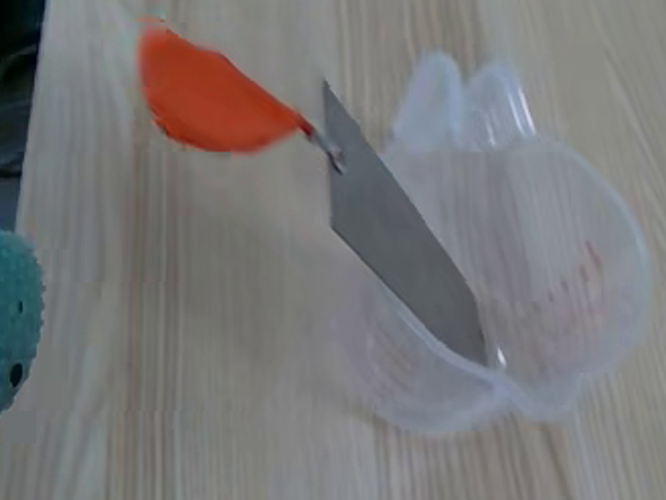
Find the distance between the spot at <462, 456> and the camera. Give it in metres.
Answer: 0.290 metres.
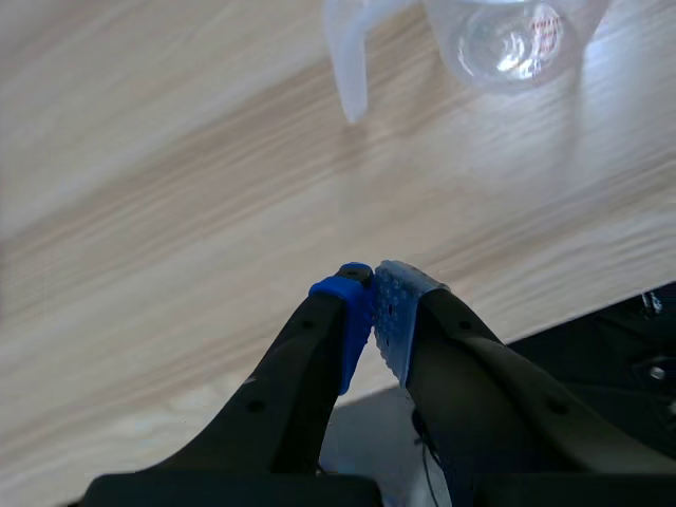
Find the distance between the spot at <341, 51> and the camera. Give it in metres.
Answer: 0.259 metres.
